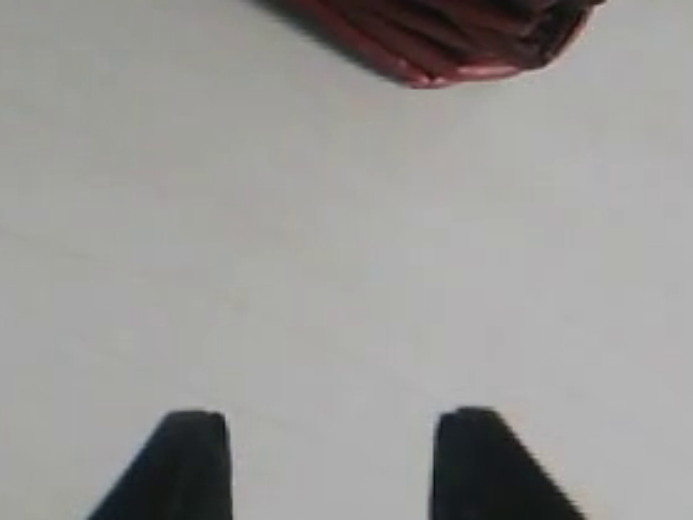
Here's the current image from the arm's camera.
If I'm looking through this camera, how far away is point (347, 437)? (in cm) ~26.4 centimetres
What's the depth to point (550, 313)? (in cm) ~28.9 centimetres
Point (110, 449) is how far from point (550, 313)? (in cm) ~10.7 centimetres
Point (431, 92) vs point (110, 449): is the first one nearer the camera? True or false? false
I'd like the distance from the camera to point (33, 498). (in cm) ~23.9 centimetres
